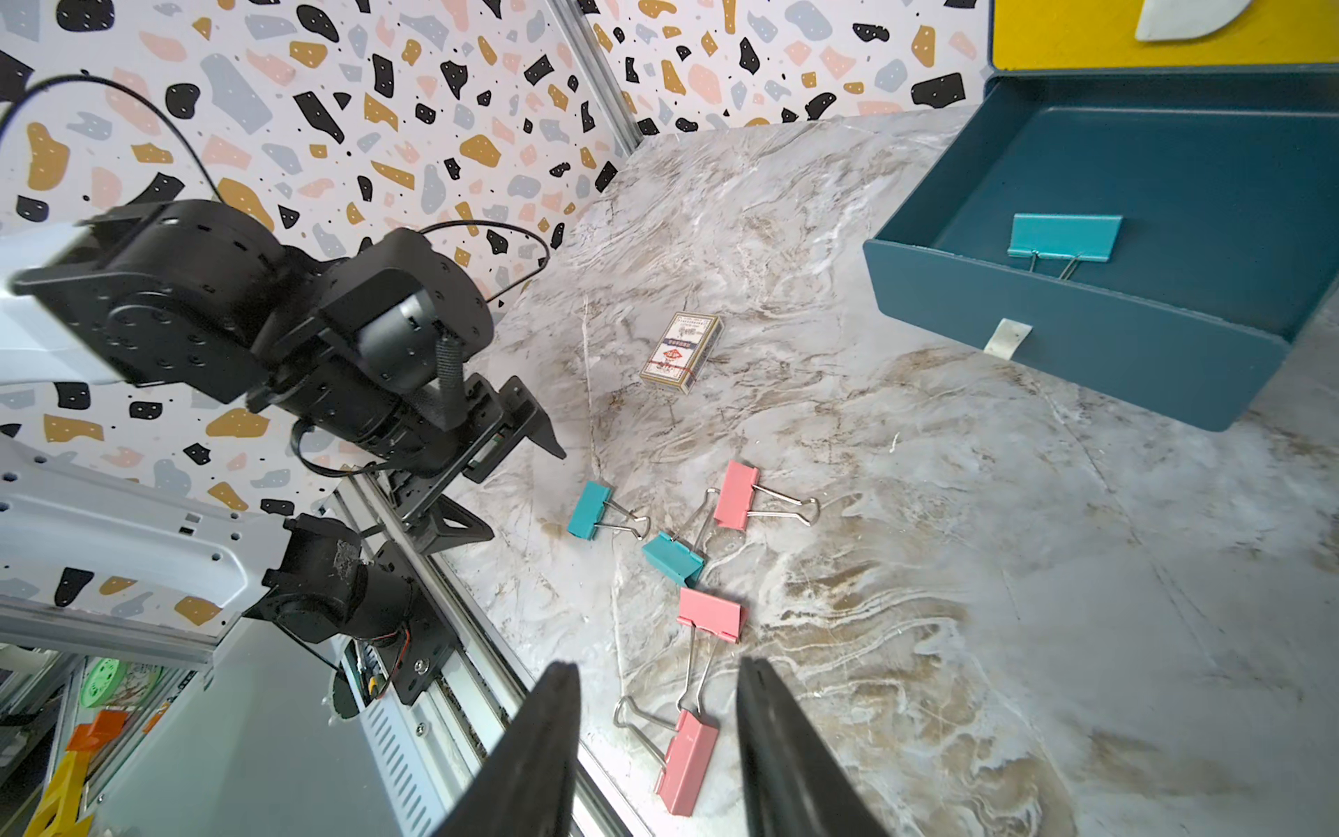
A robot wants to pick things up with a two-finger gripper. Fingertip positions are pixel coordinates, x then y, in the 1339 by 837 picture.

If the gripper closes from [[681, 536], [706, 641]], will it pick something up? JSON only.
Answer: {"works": false, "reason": "slips"}

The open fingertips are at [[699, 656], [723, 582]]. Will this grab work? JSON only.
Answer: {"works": true}

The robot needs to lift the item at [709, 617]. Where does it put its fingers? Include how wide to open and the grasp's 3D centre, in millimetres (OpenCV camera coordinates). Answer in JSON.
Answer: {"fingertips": [[658, 628], [726, 543]], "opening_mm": 82, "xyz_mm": [26, 126, 373]}

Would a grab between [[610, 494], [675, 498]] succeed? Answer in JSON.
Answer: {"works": false, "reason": "finger_hits_object"}

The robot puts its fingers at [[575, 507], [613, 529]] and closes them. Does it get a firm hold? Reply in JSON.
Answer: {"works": true}

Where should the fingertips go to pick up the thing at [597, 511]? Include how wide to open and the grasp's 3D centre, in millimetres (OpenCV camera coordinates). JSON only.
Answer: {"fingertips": [[588, 552], [603, 478]], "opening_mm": 71, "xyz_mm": [-63, 89, 457]}

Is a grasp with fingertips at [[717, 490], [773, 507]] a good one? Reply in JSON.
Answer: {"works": true}

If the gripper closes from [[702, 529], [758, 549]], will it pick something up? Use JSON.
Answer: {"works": false, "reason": "slips"}

